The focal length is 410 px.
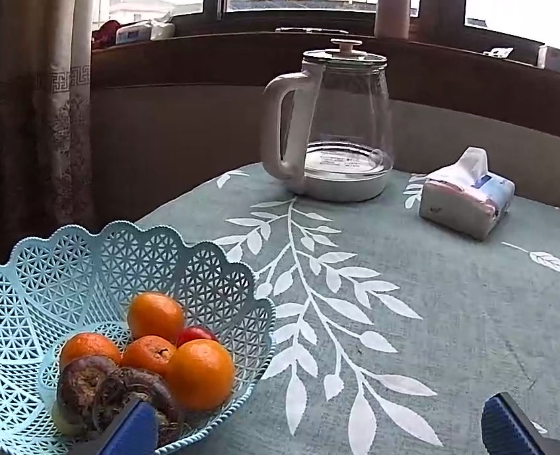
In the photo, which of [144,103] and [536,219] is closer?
[536,219]

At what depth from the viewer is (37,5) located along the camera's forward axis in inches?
31.93

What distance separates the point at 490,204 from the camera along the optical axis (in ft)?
1.410

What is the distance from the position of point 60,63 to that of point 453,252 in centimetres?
94.0

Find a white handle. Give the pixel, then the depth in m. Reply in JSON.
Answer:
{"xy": [296, 136], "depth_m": 0.503}

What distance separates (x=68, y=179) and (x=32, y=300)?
78.6 centimetres

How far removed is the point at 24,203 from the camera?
40.03 inches

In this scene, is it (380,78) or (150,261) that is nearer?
(150,261)

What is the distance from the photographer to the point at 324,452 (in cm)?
20.3

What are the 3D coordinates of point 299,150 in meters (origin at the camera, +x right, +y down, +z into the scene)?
(0.023, -0.097, 0.509)

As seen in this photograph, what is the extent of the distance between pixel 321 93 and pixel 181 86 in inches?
19.78

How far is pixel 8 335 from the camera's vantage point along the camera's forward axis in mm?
233

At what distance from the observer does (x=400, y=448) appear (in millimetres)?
203

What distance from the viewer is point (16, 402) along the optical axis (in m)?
0.195

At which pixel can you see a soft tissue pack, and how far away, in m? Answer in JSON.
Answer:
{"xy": [469, 198], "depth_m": 0.437}

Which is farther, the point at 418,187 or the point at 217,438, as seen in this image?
the point at 418,187

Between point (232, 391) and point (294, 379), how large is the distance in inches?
2.45

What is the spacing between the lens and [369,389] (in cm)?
24.6

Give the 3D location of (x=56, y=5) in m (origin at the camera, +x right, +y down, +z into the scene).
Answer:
(-0.548, -0.554, 0.773)
